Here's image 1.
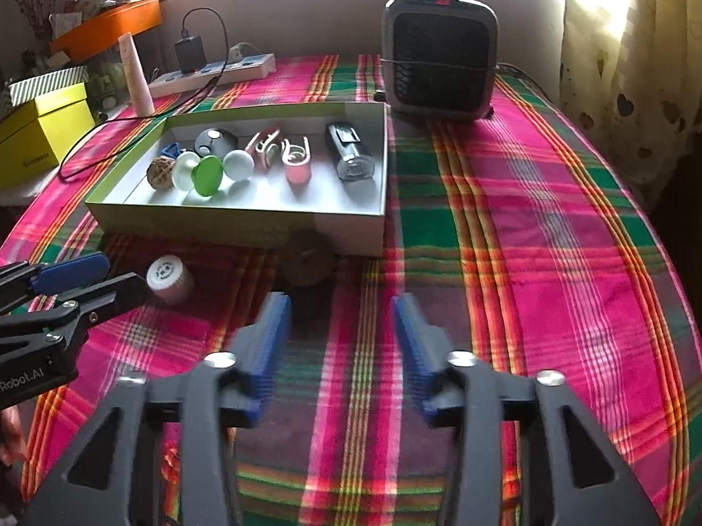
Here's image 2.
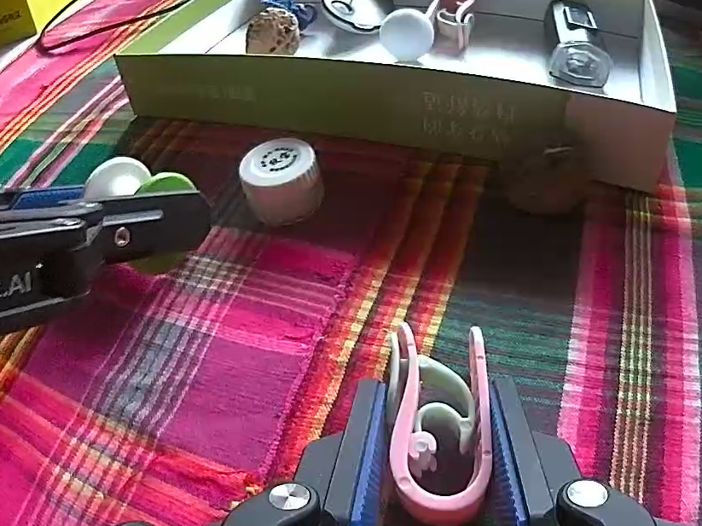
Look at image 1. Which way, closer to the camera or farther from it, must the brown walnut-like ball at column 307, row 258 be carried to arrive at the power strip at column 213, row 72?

farther

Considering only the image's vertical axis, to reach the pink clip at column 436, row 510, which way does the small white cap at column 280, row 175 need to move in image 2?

down

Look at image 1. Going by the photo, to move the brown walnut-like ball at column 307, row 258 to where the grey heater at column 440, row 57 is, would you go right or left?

right

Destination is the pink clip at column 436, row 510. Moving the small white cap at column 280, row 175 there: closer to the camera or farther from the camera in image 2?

closer

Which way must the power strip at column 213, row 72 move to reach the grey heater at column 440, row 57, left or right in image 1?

right

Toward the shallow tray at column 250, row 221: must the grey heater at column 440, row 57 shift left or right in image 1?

left

